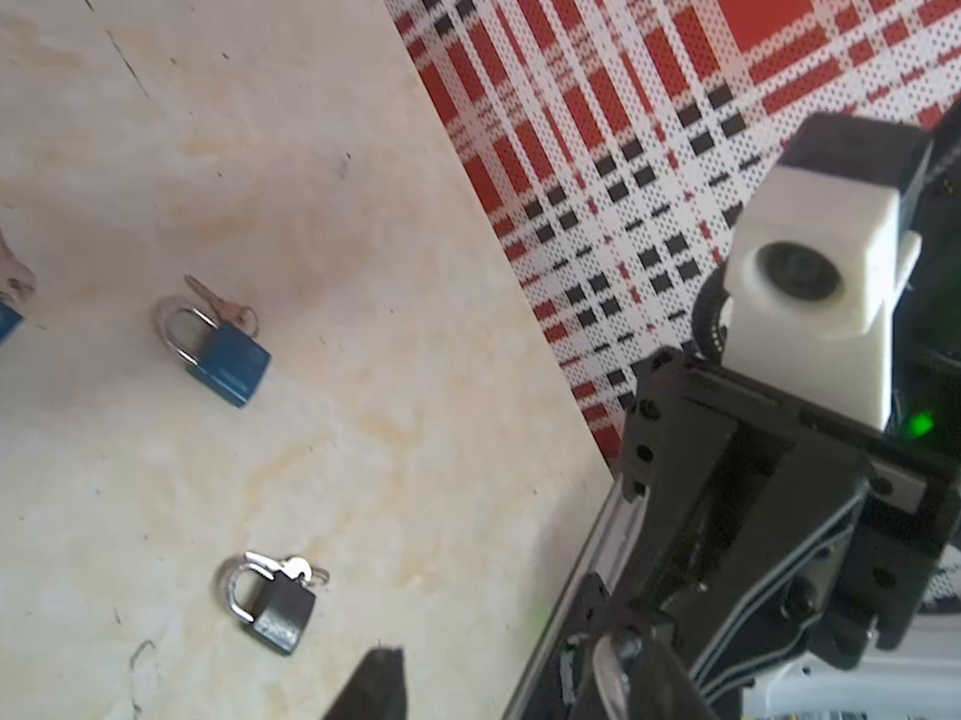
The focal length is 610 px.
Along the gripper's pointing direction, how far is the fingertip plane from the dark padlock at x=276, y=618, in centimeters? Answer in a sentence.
The approach-axis offset between the TCP and the dark padlock at x=276, y=618 is 16.4 centimeters.

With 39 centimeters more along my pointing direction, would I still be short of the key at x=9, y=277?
No

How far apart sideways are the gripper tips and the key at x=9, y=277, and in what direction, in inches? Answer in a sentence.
I need to move sideways to line up with the key at x=9, y=277, and the move is 9.1 inches to the left.

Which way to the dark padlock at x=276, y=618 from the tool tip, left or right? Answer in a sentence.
Aligning the TCP with the dark padlock at x=276, y=618 requires a shift to the left.

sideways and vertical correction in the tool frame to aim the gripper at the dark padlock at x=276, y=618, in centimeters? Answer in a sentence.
In the tool frame, pointing the fingers straight at the dark padlock at x=276, y=618 calls for a shift of 12.3 centimeters to the left and 18.2 centimeters down.

